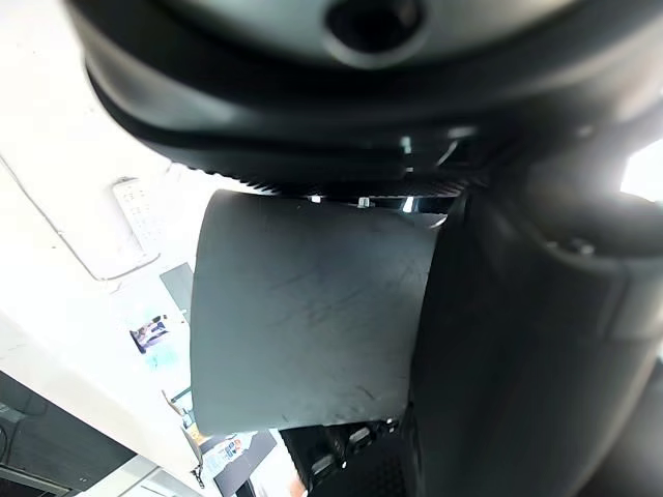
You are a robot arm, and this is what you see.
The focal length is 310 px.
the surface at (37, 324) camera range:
29 cm
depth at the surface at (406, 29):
4 cm
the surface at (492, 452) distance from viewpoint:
5 cm
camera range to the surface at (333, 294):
7 cm
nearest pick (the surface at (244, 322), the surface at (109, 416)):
the surface at (244, 322)
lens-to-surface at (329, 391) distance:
7 cm
